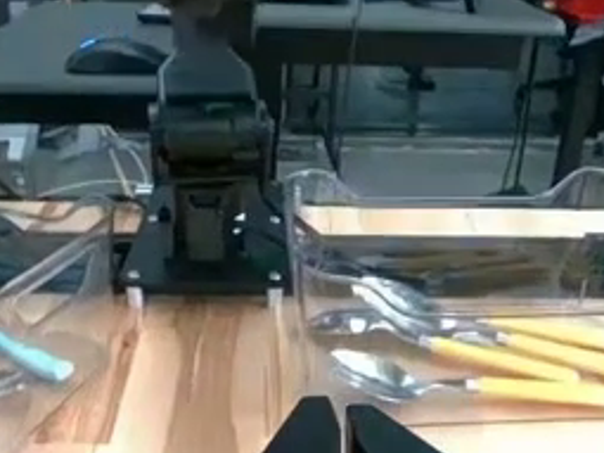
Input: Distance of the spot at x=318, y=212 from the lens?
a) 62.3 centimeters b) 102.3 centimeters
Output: a
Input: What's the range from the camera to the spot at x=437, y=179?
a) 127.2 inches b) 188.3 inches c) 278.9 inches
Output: a
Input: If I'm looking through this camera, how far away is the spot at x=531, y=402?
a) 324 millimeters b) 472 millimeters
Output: b
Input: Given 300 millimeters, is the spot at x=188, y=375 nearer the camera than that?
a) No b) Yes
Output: a
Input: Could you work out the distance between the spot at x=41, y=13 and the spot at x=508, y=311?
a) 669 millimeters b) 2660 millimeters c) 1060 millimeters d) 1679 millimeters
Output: c
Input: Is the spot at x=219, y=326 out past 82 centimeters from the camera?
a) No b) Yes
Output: a
